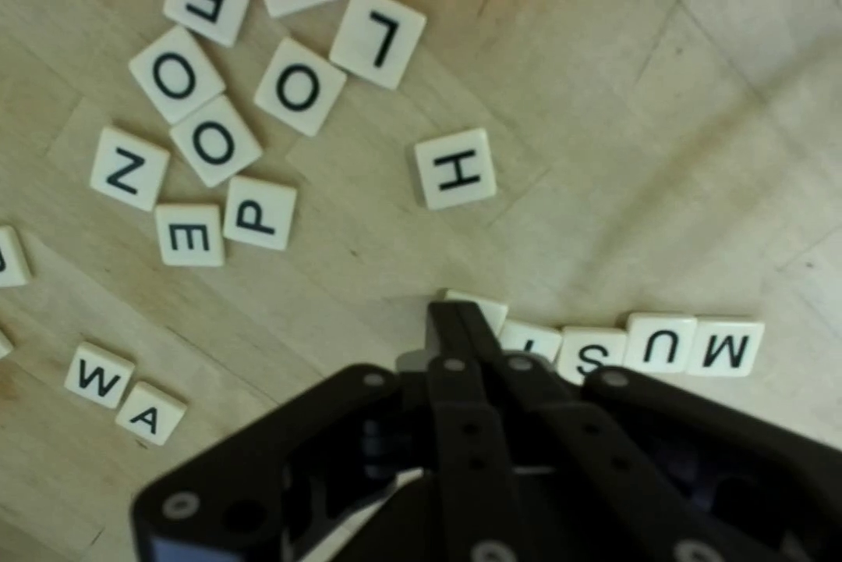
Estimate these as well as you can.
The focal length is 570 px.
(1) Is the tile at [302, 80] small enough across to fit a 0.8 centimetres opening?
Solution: no
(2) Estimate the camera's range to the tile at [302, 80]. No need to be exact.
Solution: 15 centimetres or so.
